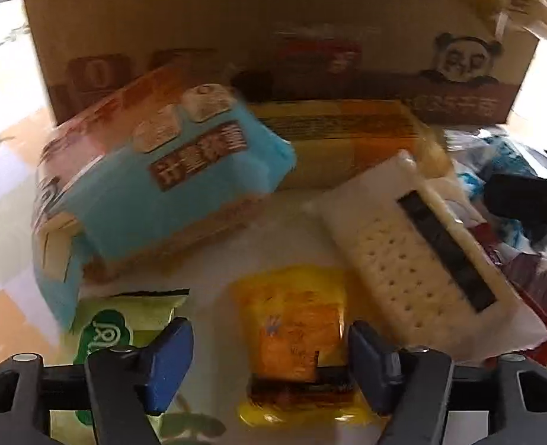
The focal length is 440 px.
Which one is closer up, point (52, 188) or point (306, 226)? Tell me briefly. Looks like point (52, 188).
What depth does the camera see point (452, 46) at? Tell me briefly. Roughly 21.7 centimetres from the viewpoint.
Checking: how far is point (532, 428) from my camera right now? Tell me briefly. 6.2 centimetres.
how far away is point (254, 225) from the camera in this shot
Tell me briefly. About 20.1 centimetres.
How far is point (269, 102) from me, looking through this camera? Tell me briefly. Point (269, 102) sits about 21.9 centimetres away.
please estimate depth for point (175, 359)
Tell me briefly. Close to 11.3 centimetres.
